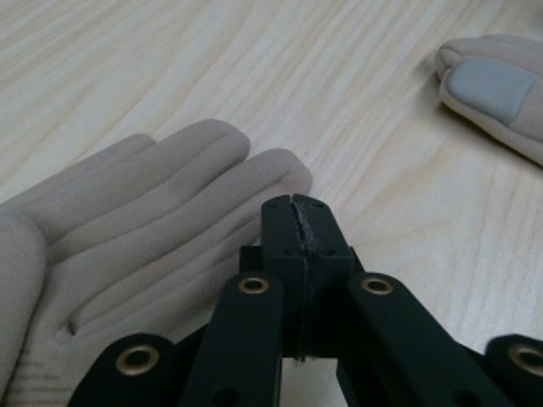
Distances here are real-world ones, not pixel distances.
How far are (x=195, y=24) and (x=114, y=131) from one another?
0.219 ft

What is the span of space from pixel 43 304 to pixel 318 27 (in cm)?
15.6

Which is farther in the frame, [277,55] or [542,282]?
[277,55]

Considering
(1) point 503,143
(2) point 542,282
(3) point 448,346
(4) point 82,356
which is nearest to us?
(3) point 448,346

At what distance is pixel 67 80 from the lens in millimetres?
147

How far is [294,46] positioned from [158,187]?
0.317ft

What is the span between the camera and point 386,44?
169mm

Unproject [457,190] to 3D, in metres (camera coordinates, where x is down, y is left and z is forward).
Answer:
(-0.005, -0.067, 0.134)

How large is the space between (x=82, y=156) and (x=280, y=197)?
8.0cm

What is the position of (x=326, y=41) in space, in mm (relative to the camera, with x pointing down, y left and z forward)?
(-74, -25, 168)

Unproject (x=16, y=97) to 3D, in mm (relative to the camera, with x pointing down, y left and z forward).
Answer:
(-42, 101, 141)

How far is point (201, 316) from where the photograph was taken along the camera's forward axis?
9.3cm

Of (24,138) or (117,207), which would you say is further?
(24,138)

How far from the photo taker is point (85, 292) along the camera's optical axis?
0.091 meters

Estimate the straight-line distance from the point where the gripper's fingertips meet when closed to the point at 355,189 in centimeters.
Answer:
3.3

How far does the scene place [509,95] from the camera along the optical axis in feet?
0.437

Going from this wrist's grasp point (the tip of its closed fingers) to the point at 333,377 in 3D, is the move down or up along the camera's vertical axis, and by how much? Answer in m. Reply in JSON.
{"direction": "down", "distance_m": 0.039}

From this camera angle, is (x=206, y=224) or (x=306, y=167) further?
(x=306, y=167)

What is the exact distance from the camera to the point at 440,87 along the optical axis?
144mm

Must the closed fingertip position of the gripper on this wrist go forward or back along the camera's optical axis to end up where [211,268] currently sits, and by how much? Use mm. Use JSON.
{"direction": "back", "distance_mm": 17}

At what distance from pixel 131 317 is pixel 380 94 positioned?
127 millimetres

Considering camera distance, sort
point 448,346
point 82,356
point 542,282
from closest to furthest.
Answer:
point 448,346 → point 82,356 → point 542,282

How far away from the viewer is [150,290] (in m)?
0.093

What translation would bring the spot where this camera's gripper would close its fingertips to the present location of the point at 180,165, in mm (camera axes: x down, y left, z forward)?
(-19, 34, 0)

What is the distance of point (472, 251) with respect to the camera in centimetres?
12.3

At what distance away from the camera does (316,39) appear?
0.551ft

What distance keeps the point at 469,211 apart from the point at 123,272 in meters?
0.114
